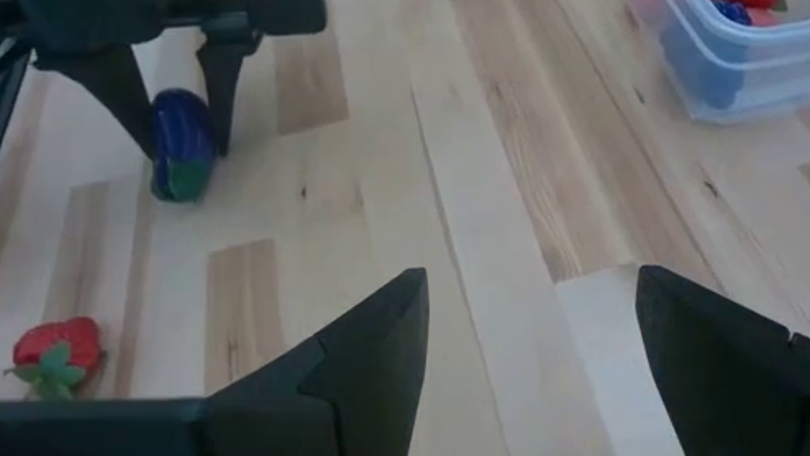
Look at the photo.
- What's the offset between my fingertips and the strawberry at pixel x=58, y=353, per axis of my own frame?
- Left 20.6 cm, then down 9.6 cm, then forward 10.4 cm.
